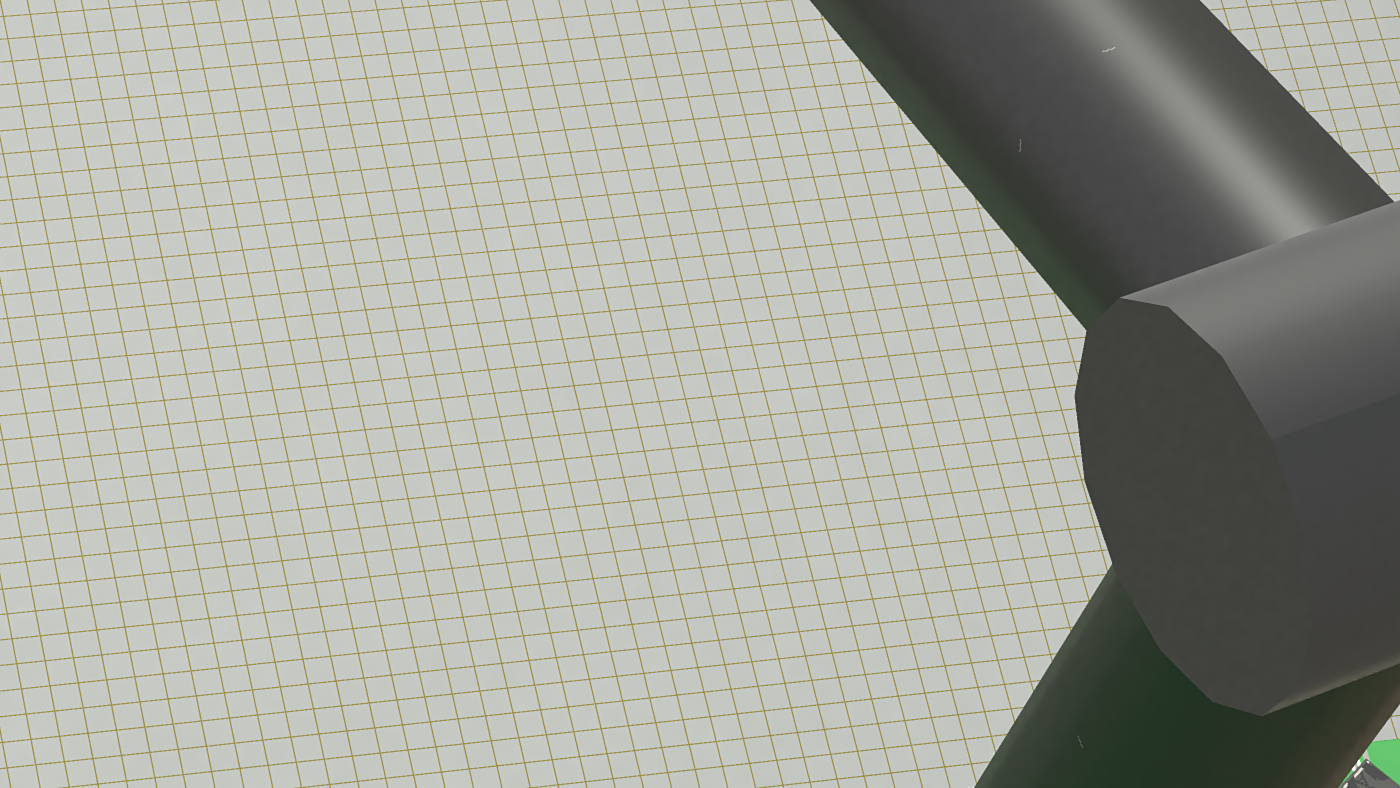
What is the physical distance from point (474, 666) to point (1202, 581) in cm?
176.5

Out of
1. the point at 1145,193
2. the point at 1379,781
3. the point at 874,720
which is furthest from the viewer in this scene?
the point at 874,720

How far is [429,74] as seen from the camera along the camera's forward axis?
2.785 metres

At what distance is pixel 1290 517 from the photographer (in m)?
0.850

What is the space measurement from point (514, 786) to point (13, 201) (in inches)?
13.32

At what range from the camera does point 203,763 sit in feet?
8.492

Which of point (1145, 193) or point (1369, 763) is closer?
point (1145, 193)

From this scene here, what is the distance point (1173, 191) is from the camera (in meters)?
0.913

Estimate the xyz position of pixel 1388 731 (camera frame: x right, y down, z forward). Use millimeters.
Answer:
(289, 142, 2700)

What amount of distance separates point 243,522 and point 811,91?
13.58 inches

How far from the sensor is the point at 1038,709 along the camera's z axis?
0.972 meters

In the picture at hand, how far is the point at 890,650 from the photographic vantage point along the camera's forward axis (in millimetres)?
2676

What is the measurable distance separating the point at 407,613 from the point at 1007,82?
169.8 centimetres

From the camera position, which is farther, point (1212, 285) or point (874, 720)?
point (874, 720)

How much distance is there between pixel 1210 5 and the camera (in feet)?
9.460

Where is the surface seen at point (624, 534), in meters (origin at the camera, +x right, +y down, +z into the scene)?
(-0.032, 0.059, 2.681)

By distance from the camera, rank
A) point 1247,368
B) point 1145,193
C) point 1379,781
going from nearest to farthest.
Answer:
1. point 1247,368
2. point 1145,193
3. point 1379,781

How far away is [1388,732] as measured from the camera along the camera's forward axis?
2.700 m

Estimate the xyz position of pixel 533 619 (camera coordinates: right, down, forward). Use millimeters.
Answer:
(-69, 93, 2652)

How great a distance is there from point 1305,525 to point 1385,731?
1.867 metres

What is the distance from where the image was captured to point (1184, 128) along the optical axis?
36.37 inches

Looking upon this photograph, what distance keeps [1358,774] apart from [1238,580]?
724mm
